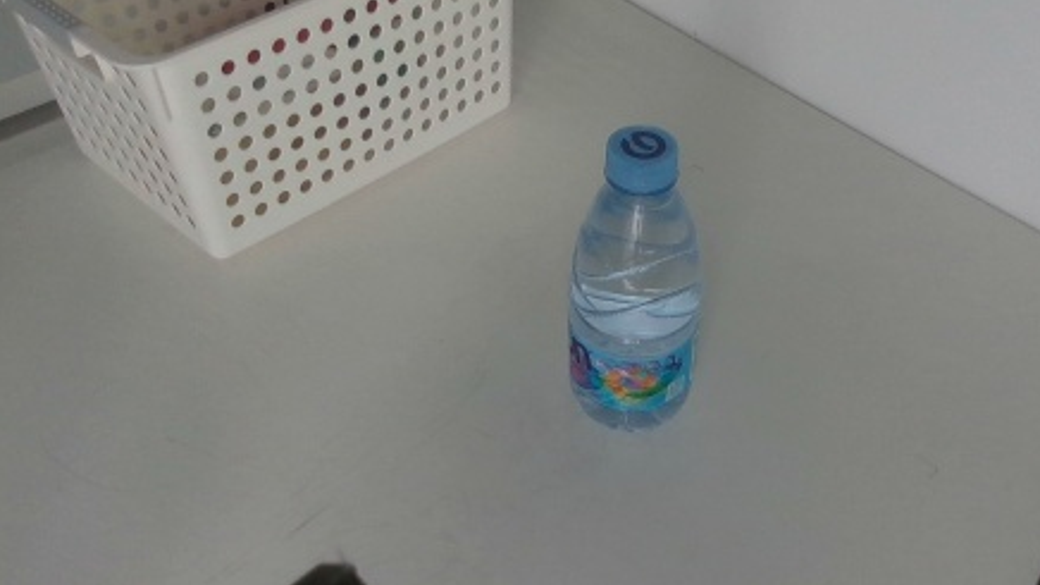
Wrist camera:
Query: In the real world, how wide is the bottle? I need it in inches.
Result: 2.3
